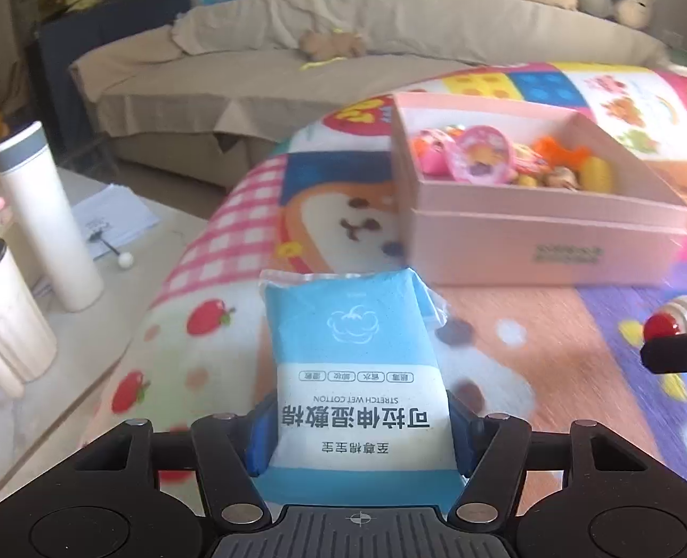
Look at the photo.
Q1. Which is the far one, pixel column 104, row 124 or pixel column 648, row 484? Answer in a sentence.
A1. Pixel column 104, row 124 is more distant.

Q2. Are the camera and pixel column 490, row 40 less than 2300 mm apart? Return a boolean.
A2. true

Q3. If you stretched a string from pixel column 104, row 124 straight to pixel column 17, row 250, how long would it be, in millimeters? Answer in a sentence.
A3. I'd say 1551 mm.

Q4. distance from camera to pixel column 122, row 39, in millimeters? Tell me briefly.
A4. About 1571 mm from the camera.

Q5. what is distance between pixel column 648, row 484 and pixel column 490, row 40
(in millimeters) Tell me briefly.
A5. About 1408 mm, straight-line.

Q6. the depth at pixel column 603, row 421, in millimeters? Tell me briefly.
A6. 162 mm, roughly.

